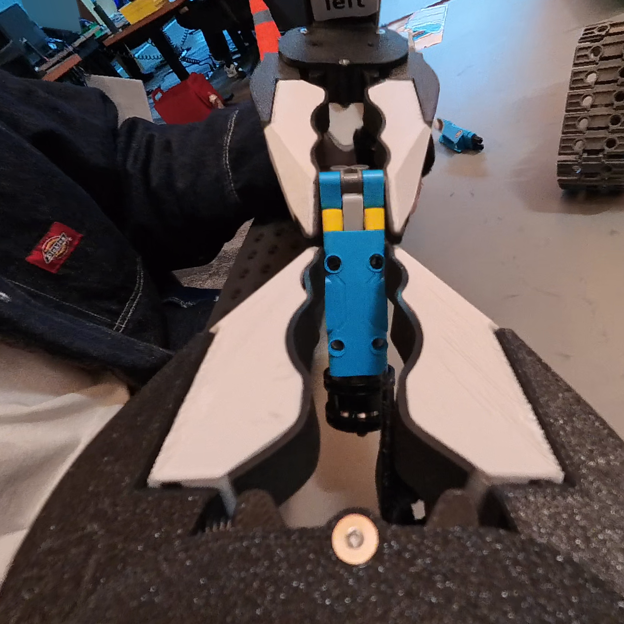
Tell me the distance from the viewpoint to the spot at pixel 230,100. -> 317.6 centimetres
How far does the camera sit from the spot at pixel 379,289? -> 13.6 centimetres
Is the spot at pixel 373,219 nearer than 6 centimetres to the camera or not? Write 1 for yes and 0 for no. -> 0
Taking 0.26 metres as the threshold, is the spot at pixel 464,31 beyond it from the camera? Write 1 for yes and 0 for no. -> 1
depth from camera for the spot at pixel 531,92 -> 32.2 centimetres
